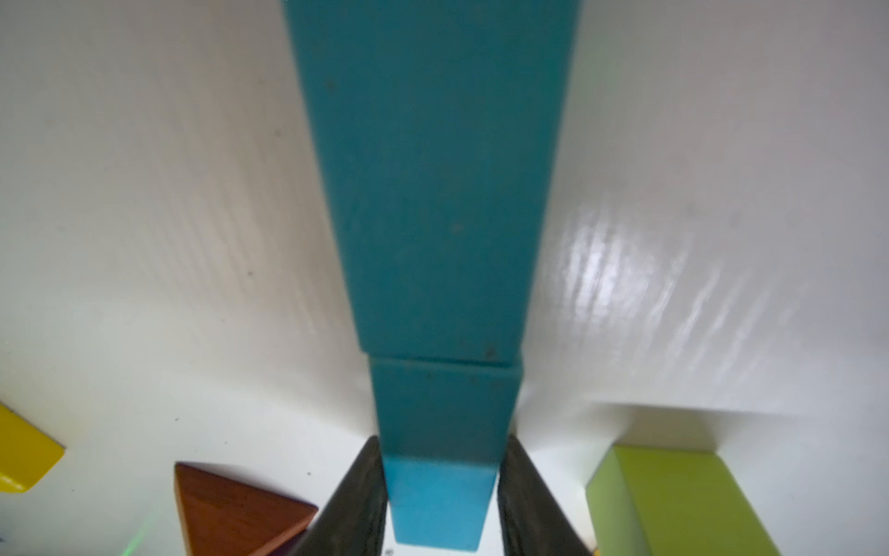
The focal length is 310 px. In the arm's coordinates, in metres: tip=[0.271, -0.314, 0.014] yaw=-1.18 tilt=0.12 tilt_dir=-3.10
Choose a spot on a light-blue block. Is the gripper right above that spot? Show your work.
Light-blue block: at (440, 501)
Going straight down, the gripper lands at: (443, 452)
Error right in the picture ≈ 0.000 m
Error up in the picture ≈ -0.005 m
Picture right, in the arm's axes = (cos(yaw), sin(yaw)) = (cos(-1.18), sin(-1.18)) = (0.381, -0.925)
Picture up, in the arm's axes = (-sin(yaw), cos(yaw)) = (0.925, 0.381)
Move = error right × picture right + error up × picture up = 0.000 × (0.381, -0.925) + (-0.005) × (0.925, 0.381) = (-0.005, -0.002) m
Goal = tip + move = (0.271, -0.314) + (-0.005, -0.002) = (0.266, -0.316) m
Length of the move = √((-0.005)² + (-0.002)²) = 0.005 m
Lined up (within 0.02 m)? 0.005 < 0.02, so yes
